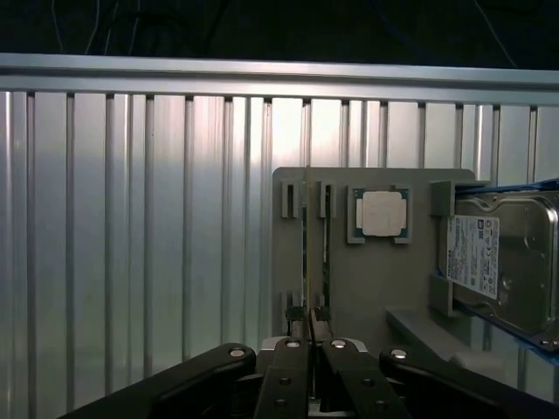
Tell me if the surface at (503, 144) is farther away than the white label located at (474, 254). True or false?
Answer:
true
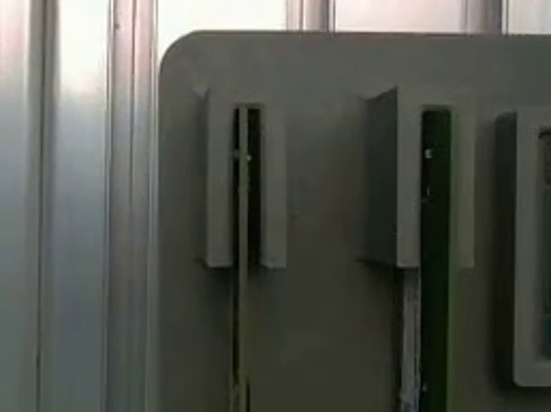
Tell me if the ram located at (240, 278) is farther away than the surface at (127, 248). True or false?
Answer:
false
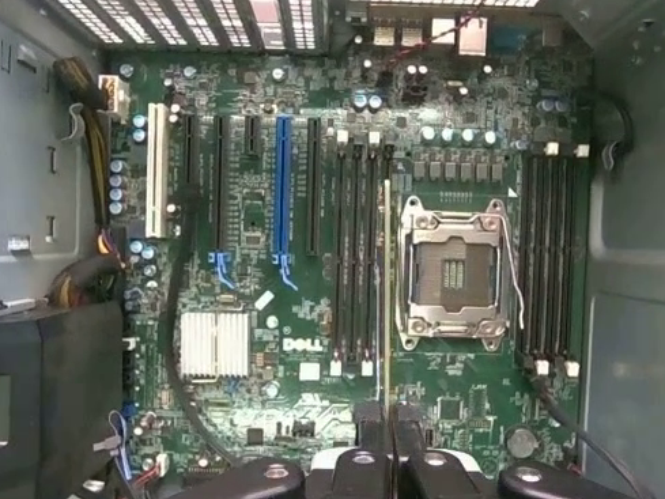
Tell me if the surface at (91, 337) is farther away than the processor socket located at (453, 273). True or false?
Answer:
false
